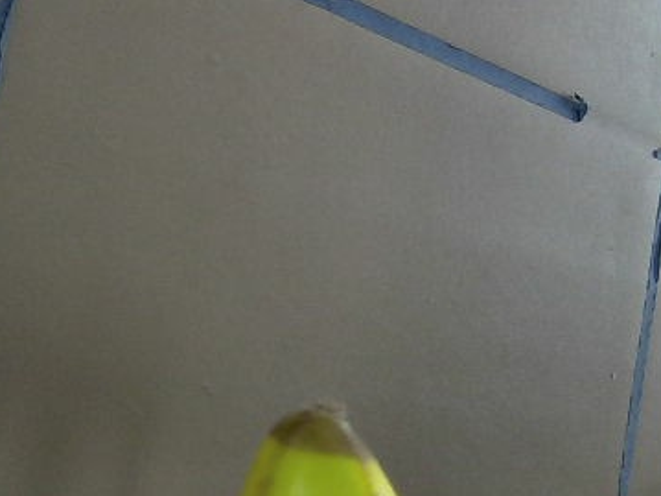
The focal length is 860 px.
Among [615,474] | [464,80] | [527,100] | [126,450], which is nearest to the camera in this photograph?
[126,450]

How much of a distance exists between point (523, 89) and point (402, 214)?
0.103m

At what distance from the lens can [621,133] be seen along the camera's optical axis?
0.488 metres

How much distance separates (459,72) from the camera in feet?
1.328

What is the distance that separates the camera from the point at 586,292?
1.561 ft

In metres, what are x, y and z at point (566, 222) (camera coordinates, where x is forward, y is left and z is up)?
(0.461, -0.124, 0.014)

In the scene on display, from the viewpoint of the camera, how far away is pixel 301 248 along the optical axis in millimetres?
353

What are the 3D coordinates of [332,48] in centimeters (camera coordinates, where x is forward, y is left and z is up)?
(35.6, -0.1, 8.3)

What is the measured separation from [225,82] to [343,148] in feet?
0.209

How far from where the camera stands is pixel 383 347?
38.5 centimetres

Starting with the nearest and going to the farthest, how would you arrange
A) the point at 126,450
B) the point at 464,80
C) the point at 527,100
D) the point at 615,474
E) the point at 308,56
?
the point at 126,450 → the point at 308,56 → the point at 464,80 → the point at 527,100 → the point at 615,474

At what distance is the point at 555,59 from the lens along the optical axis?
0.448m

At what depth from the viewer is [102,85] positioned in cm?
29.3

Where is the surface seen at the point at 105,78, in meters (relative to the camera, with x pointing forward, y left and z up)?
(0.294, 0.079, 0.059)

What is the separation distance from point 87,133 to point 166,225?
0.045 metres

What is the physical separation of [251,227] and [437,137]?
11.0 centimetres

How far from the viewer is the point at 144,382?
312 mm

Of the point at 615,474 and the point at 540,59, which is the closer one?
the point at 540,59

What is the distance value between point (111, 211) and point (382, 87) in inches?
5.44

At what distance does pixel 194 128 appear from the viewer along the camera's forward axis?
317 mm

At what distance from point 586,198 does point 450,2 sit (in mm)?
140

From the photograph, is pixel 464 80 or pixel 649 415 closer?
pixel 464 80

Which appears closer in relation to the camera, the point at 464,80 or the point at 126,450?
the point at 126,450
